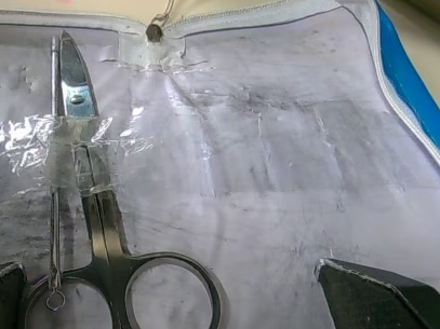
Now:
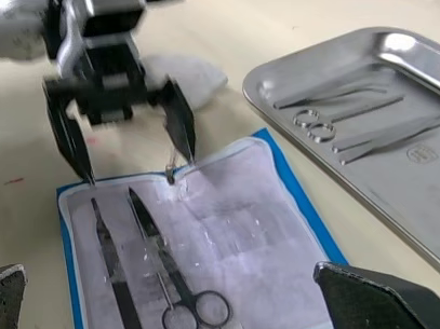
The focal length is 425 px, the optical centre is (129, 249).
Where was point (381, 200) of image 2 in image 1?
out of view
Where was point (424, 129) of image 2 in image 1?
out of view
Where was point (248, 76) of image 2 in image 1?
out of view
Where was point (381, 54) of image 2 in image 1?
out of view
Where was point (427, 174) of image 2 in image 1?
out of view
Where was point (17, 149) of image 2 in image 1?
out of view
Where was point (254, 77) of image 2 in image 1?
out of view
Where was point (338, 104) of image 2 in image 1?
out of view
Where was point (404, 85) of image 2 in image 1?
out of view
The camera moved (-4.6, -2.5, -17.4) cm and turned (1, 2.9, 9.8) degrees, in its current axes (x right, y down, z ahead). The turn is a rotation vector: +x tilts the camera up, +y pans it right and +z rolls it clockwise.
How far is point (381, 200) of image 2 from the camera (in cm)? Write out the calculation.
Match in image 1: out of view, so can't triangulate
Depth by eye ≈ 31.5 cm
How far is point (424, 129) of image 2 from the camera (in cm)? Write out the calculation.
Match in image 1: out of view, so can't triangulate
Depth by eye ≈ 36.6 cm
